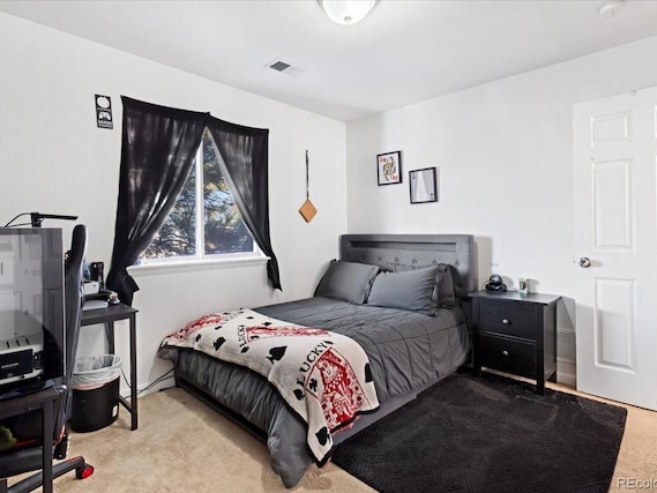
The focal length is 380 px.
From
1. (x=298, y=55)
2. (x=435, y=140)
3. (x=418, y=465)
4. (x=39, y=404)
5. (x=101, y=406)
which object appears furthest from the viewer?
(x=435, y=140)

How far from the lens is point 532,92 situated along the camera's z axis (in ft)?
10.1

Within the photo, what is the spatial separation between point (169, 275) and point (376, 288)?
1.72m

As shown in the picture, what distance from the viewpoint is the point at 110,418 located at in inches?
90.8

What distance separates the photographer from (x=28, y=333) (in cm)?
146

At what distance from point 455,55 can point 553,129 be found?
963mm

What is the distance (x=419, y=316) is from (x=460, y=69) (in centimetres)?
195

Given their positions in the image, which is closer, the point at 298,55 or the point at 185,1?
the point at 185,1

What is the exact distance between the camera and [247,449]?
2078mm

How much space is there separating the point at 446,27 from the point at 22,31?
2556 millimetres

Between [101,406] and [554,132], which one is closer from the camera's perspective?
[101,406]

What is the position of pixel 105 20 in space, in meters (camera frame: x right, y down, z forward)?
(-1.33, -1.35, 2.27)

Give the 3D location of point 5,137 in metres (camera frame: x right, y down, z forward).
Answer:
(-1.88, -0.63, 2.20)

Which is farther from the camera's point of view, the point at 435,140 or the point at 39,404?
the point at 435,140

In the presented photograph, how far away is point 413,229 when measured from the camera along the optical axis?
3848 millimetres

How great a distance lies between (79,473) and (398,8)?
2.95 metres

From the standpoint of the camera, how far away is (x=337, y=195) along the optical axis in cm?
432

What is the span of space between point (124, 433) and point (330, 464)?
4.13 feet

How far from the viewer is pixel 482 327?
9.92ft

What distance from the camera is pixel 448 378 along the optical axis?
3.07 meters

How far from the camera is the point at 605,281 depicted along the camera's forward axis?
268 centimetres

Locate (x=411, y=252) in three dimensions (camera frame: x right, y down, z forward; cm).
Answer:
(80, 6, 372)

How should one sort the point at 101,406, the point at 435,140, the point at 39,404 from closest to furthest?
the point at 39,404, the point at 101,406, the point at 435,140
